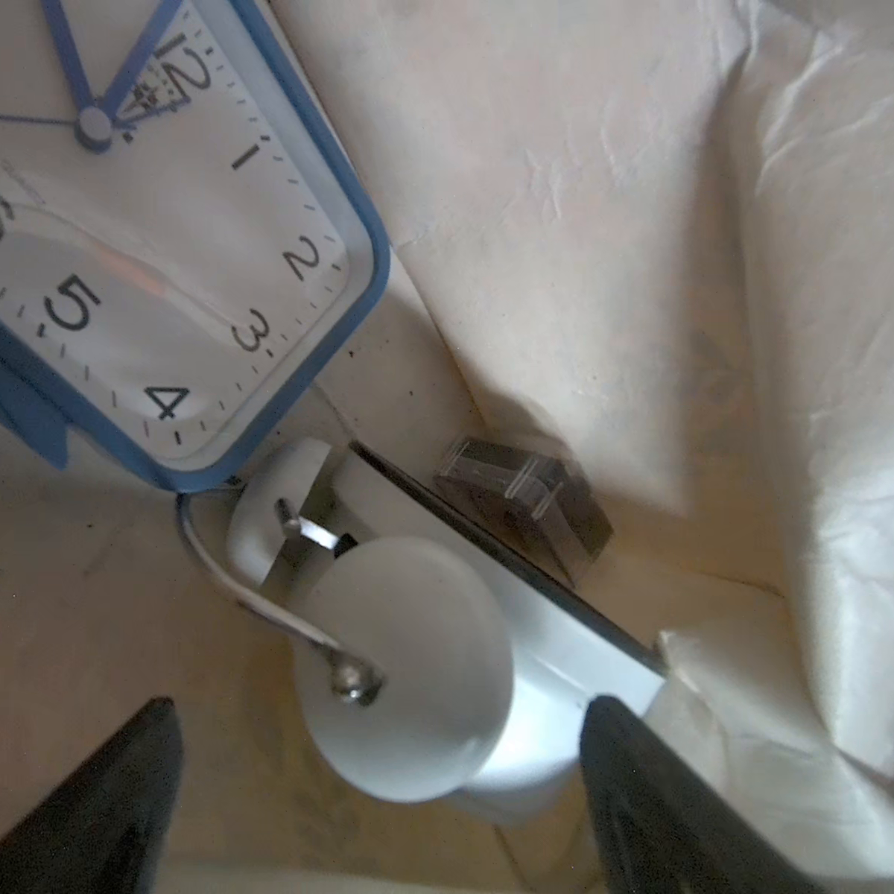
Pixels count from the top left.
| sideways offset of the alarm clock at x=66, y=181 from fingertips | left: 7 cm |
| the alarm clock at x=66, y=181 along-axis offset from the gripper tips | 7 cm |
| wrist image vertical delta from the gripper's centerline to the alarm clock at x=66, y=181 | up: 9 cm |
